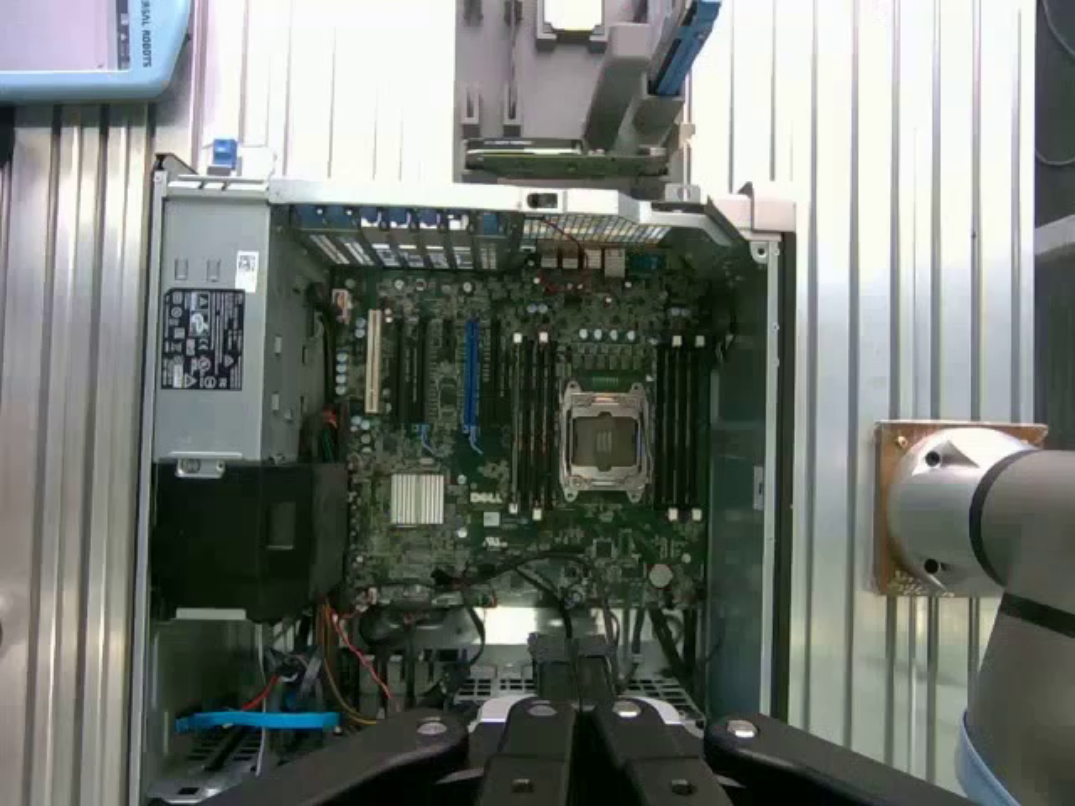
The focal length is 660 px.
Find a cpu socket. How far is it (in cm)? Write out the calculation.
Pixel: (595, 462)
Edge pixels: (562, 440), (649, 442)
Apparent span = √((649 - 562)² + (442 - 440)²) = 87 px
Actual span ≈ 2.9 cm
Distance from the camera = focal length · actual span / apparent span = 660 · 2.9 / 87 = 22.0 cm
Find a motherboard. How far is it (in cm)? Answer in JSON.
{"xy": [524, 407], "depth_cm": 22.0}
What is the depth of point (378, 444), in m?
0.218
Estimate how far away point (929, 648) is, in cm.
22.5
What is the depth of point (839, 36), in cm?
23.1
